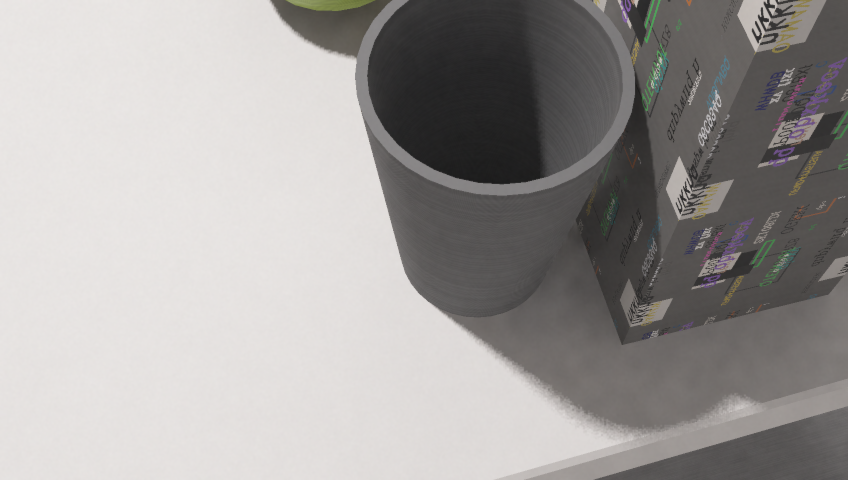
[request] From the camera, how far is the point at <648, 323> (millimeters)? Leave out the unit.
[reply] 323
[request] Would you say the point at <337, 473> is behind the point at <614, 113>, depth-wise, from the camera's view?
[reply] yes
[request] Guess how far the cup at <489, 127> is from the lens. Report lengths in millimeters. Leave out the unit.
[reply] 331
